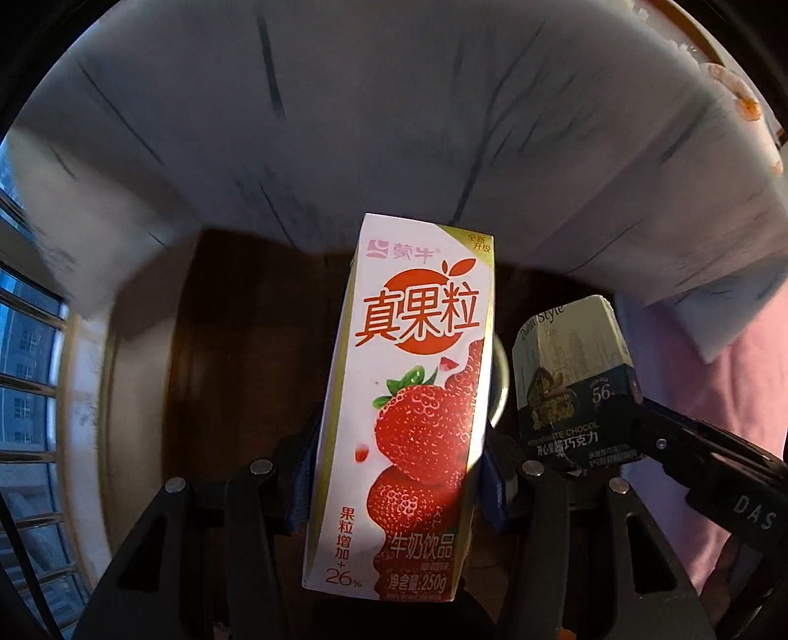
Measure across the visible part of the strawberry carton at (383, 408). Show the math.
Real size ≈ 4.9 cm
Edge pixels: (325, 400), (485, 422)
Size in the image = √((485 − 325)² + (422 − 400)²) = 162 px
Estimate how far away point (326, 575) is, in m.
0.07
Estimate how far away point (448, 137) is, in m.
0.10
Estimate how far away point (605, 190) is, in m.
0.11
